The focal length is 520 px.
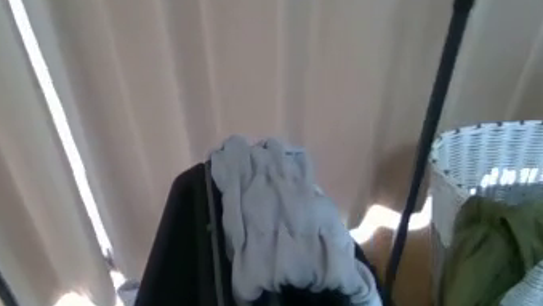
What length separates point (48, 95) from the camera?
81.4 cm

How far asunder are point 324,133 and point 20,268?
2.362 feet

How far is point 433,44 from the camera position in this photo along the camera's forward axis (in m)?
1.113

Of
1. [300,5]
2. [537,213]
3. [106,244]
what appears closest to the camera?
[537,213]

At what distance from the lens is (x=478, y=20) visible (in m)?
1.110

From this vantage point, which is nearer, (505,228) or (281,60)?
(505,228)

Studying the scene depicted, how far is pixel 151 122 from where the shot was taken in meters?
0.960

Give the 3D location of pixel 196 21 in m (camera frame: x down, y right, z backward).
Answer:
(-0.216, -0.126, -0.881)

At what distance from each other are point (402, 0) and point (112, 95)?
542 millimetres

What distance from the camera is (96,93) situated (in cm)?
87.0

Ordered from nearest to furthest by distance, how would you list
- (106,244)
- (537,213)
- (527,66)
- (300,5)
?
(537,213)
(300,5)
(106,244)
(527,66)

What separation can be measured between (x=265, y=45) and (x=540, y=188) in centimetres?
61.2

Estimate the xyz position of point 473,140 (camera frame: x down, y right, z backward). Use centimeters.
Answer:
(-2.0, 36.7, -104.8)

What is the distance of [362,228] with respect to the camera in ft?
4.651

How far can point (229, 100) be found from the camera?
1007mm

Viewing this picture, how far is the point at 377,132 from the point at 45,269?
802mm

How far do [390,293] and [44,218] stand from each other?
30.92 inches

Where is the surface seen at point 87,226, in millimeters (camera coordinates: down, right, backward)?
(148, -374, -1022)

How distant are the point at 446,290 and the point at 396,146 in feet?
1.469

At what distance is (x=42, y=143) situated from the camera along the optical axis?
0.866 m

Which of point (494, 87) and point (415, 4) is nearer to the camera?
point (415, 4)

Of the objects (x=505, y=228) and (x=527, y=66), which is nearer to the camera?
(x=505, y=228)

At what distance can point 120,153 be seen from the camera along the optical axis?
977 millimetres
